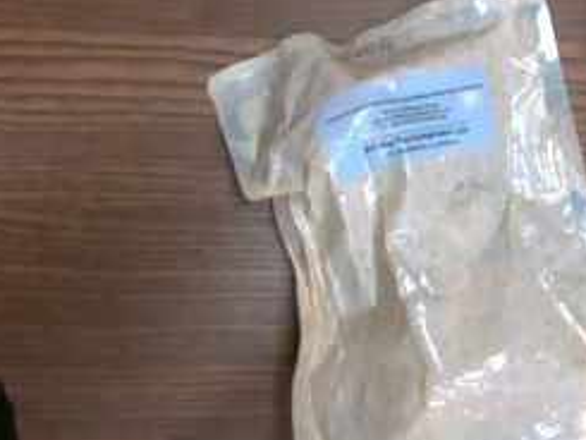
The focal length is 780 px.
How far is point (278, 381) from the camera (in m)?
0.317
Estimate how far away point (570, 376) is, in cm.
30.4
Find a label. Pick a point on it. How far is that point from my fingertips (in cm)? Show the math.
Where the fingertips would meet: at (402, 420), depth: about 9.5 cm
Label: at (419, 115), depth: about 30.8 cm
Ahead = object depth - fingertip depth = 30.8 - 9.5 = 21.3 cm
Right of the fingertips: about 0.5 cm
Down from the fingertips: about -4.6 cm
Distance = sqrt(ahead^2 + right^2 + down^2) = sqrt(21.3^2 + 0.5^2 + (-4.6)^2) = 21.8 cm
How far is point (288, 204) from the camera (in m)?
0.308
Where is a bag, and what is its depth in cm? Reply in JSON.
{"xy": [493, 438], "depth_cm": 29.7}
